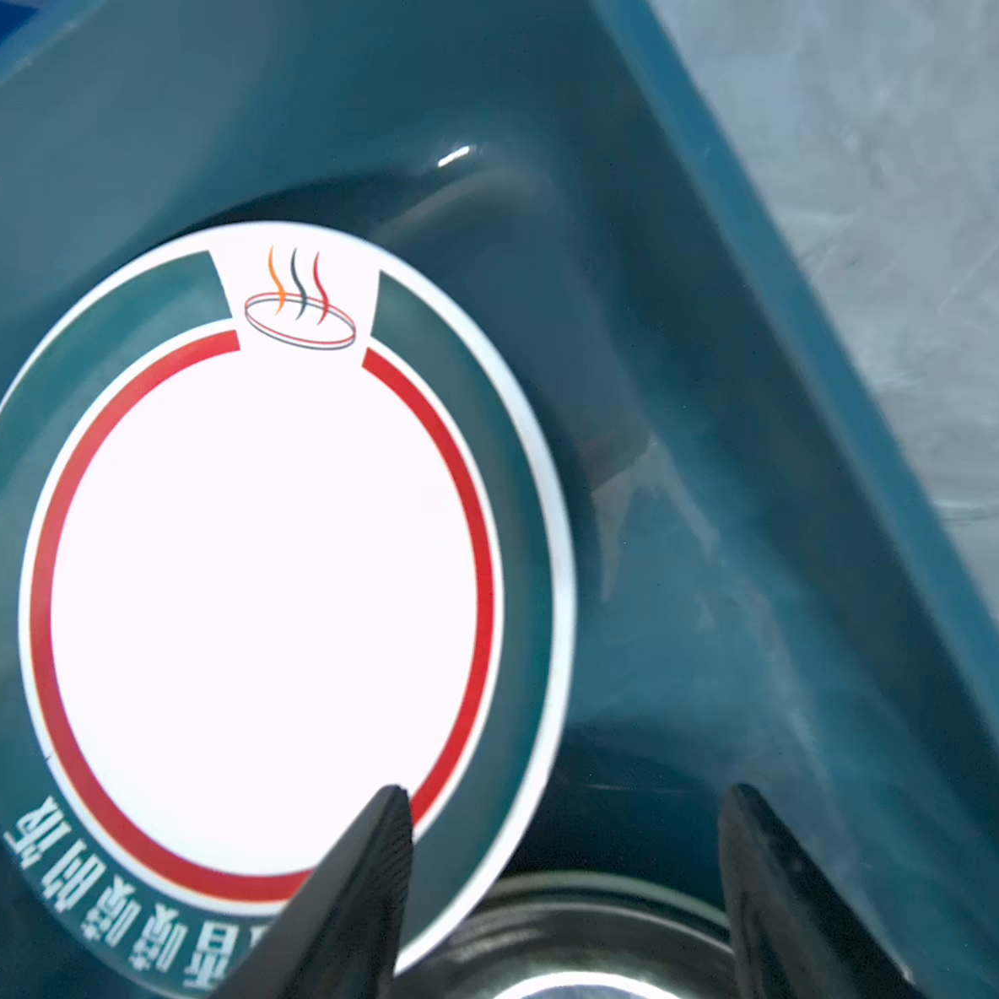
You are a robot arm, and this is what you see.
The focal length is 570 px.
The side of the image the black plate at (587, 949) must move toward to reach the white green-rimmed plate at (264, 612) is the left.
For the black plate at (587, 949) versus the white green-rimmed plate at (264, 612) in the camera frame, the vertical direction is down.
